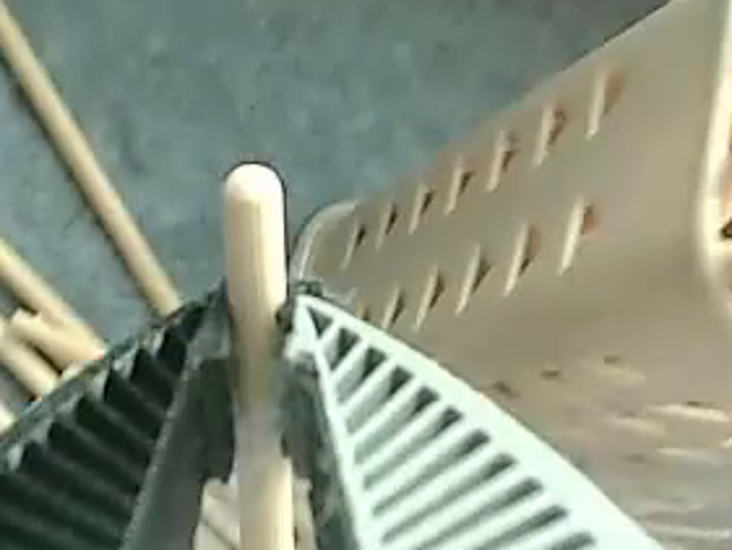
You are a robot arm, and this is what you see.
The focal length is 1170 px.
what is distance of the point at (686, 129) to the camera 0.184 metres.
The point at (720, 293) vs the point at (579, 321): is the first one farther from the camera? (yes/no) No.
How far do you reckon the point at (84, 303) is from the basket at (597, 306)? 0.138 metres.
